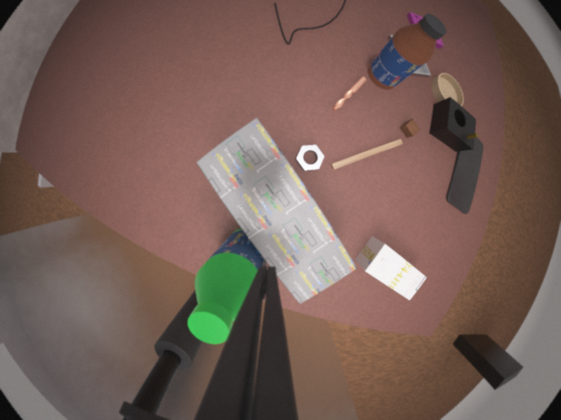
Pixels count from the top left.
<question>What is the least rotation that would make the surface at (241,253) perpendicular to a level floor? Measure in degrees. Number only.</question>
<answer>0</answer>
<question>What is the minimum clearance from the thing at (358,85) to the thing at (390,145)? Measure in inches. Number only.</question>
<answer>2.8</answer>
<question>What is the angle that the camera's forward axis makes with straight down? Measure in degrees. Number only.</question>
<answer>8</answer>
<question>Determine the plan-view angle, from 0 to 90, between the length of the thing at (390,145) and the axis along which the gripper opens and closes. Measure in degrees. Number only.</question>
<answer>22</answer>
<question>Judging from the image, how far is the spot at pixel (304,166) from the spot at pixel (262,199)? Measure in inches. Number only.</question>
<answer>3.6</answer>
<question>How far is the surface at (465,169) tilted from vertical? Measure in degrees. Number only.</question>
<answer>90</answer>
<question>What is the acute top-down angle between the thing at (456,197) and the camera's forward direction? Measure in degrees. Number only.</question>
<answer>21</answer>
